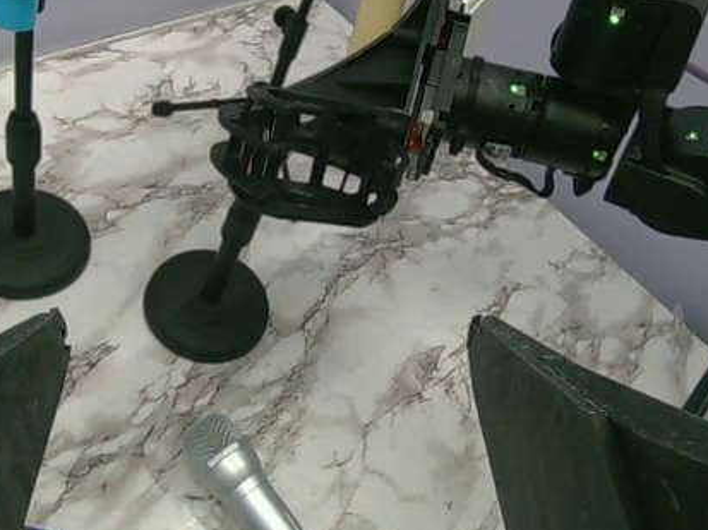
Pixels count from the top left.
- Determine whether the grey microphone at <218, 453> must move left or right to become horizontally centred in the image.
- Right.
- Advancing 5 cm: do the gripper fingertips pass the grey microphone at <218, 453>? Yes or no?
- No.
